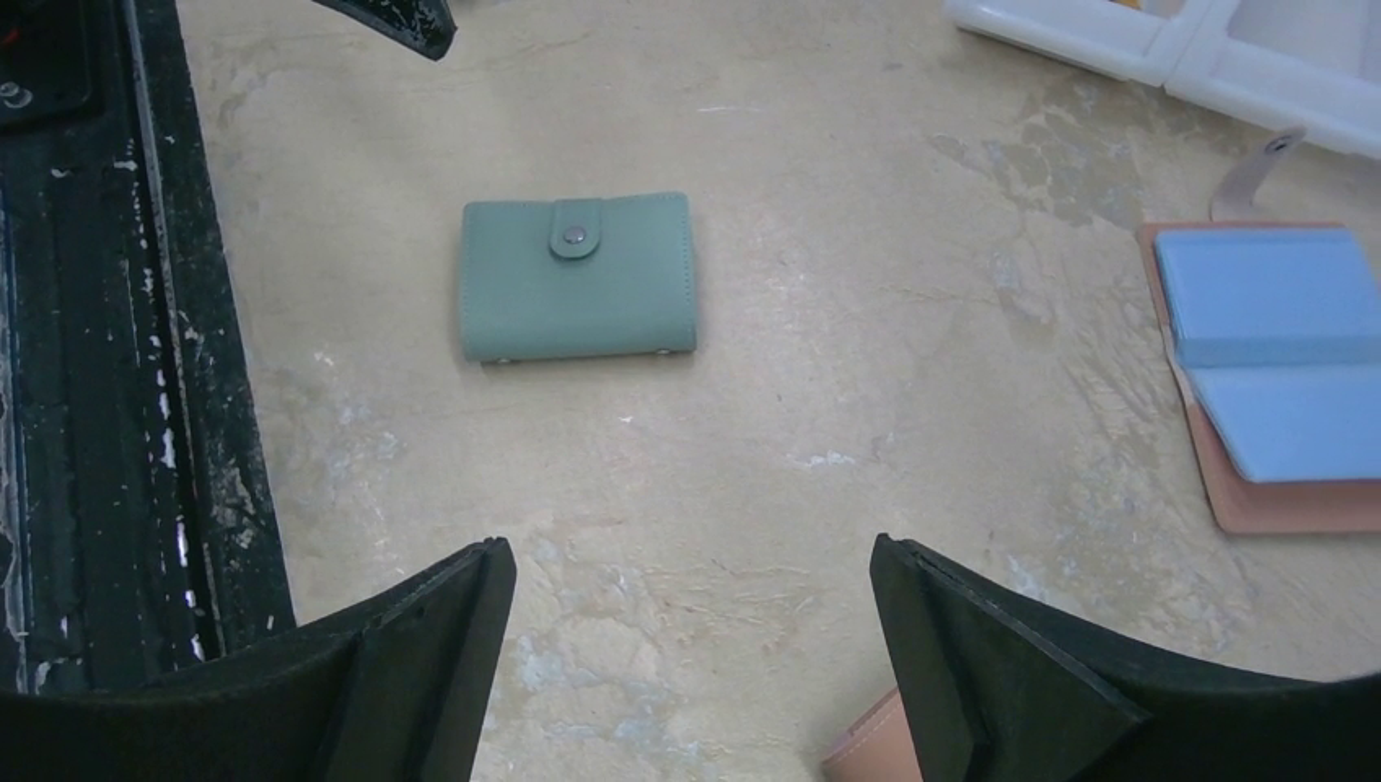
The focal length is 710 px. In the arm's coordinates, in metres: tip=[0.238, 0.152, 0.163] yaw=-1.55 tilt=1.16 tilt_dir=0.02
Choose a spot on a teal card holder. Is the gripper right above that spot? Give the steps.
Teal card holder: at (577, 267)
Where the gripper would land: (691, 643)
Error right in the image ≈ -0.051 m
Error up in the image ≈ 0.157 m
Image right, in the arm's axes = (cos(yaw), sin(yaw)) = (cos(-1.55), sin(-1.55)) = (0.021, -1.000)
Image up, in the arm's axes = (-sin(yaw), cos(yaw)) = (1.000, 0.021)
Move = error right · image right + error up · image up = -0.051 · (0.021, -1.000) + 0.157 · (1.000, 0.021) = (0.156, 0.054) m
New position = tip + move = (0.238, 0.152) + (0.156, 0.054) = (0.394, 0.206) m
Length of the move = √(0.156² + 0.054²) = 0.165 m
Lined up (within 0.02 m)? 0.165 ≥ 0.02, so no
